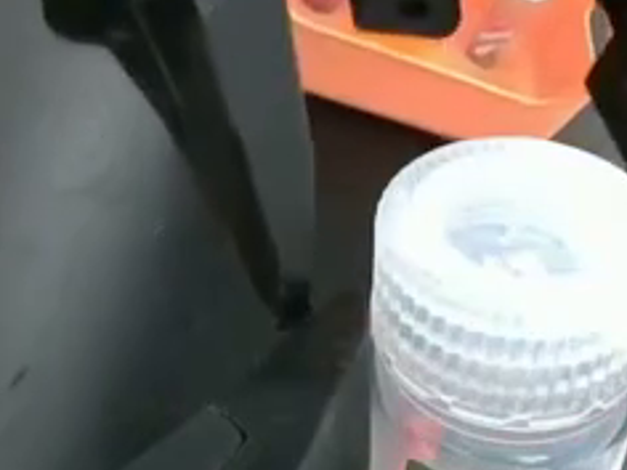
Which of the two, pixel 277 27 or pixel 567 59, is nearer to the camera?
pixel 277 27

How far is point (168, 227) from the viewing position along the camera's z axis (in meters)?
0.355

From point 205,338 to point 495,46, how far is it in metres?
0.246

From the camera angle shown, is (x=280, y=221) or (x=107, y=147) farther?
(x=107, y=147)

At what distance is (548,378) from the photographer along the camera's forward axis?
78 millimetres

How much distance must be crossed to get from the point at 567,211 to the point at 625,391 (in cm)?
1.9

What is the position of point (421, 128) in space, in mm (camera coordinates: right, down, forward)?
(55, -54, 435)

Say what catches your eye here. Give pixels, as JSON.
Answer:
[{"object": "small clear bottle", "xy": [506, 391]}]

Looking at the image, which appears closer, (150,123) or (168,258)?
(168,258)

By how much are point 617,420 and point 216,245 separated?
0.280 metres

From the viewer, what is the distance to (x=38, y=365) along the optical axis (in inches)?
11.99

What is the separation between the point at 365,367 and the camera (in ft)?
0.304

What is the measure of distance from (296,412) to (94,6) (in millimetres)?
88

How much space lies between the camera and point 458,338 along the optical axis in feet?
0.255

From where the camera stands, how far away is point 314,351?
0.089m

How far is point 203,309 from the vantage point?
1.103ft

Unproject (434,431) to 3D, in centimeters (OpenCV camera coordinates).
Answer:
(1.2, 1.9, 8.5)

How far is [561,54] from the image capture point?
0.446 metres
